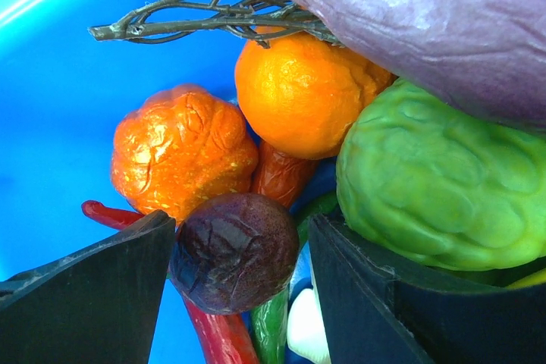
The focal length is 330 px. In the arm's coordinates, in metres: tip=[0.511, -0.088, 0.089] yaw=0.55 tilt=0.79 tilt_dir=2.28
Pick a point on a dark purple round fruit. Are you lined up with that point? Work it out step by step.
Dark purple round fruit: at (235, 252)
Spot straight below the gripper: (239, 220)
Offset right in the picture: about 0.001 m
Offset up in the picture: about -0.010 m
Picture right, in the arm's axes = (cos(yaw), sin(yaw)) = (cos(0.55), sin(0.55)) = (0.853, 0.523)
Picture up, in the arm's axes = (-sin(yaw), cos(yaw)) = (-0.523, 0.853)
Move = offset right * picture right + offset up * picture up = 0.001 * (0.853, 0.523) + (-0.010) * (-0.523, 0.853) = (0.006, -0.008) m
New position = tip + move = (0.511, -0.088) + (0.006, -0.008) = (0.517, -0.096) m
Length of the move = sqrt(0.006^2 + (-0.008)^2) = 0.010 m
Lined up (within 0.02 m)? 0.010 < 0.02, so yes
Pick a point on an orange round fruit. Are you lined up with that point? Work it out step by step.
Orange round fruit: at (307, 83)
Spot straight below the gripper: (239, 220)
Offset right in the picture: about 0.028 m
Offset up in the picture: about 0.058 m
Picture right, in the arm's axes = (cos(yaw), sin(yaw)) = (cos(0.55), sin(0.55)) = (0.853, 0.523)
Picture up, in the arm's axes = (-sin(yaw), cos(yaw)) = (-0.523, 0.853)
Move = offset right * picture right + offset up * picture up = 0.028 * (0.853, 0.523) + 0.058 * (-0.523, 0.853) = (-0.006, 0.064) m
New position = tip + move = (0.511, -0.088) + (-0.006, 0.064) = (0.505, -0.024) m
Length of the move = sqrt((-0.006)^2 + 0.064^2) = 0.064 m
Lined up (within 0.02 m)? 0.064 >= 0.02, so no
